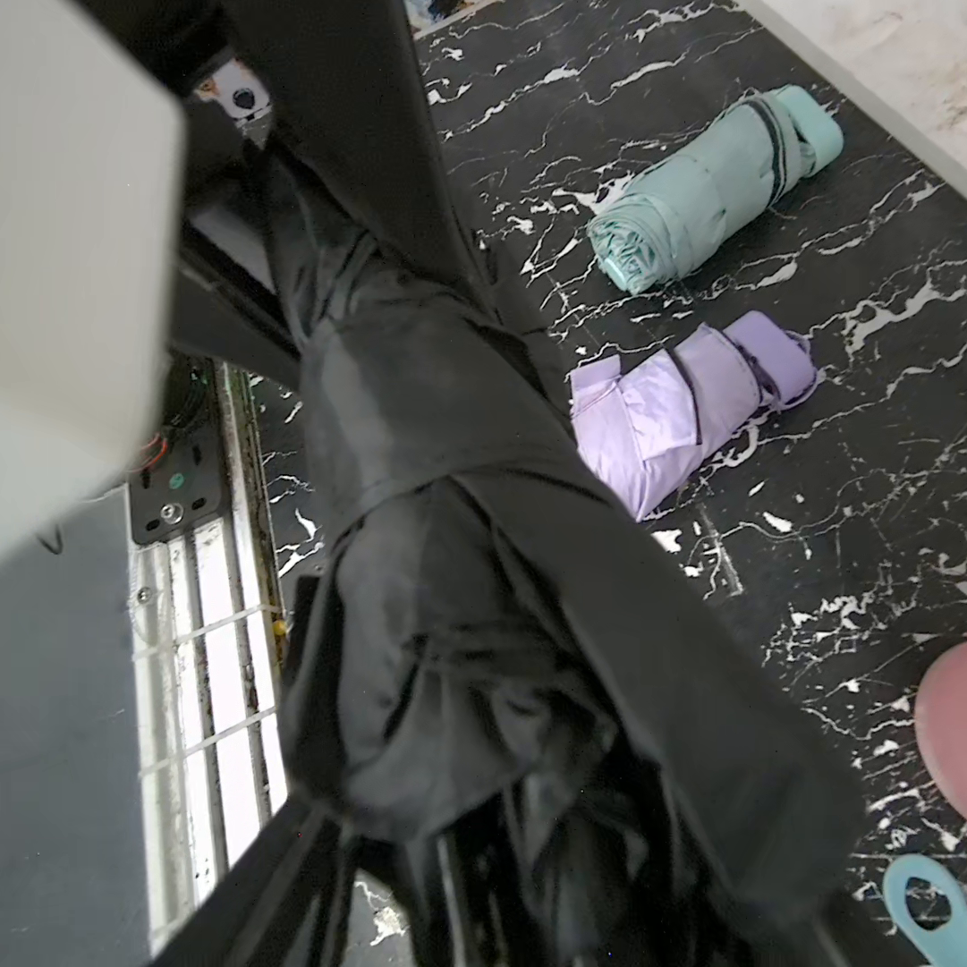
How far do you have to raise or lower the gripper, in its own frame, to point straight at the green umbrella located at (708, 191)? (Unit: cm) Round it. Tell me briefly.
You'd move 5 cm up.
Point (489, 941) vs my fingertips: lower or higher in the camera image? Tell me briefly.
Point (489, 941) is lower in the camera image.
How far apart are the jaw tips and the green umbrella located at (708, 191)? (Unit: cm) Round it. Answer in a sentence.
The distance separating the green umbrella located at (708, 191) from the fingertips is 33 cm.
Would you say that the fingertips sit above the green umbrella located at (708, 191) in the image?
No.
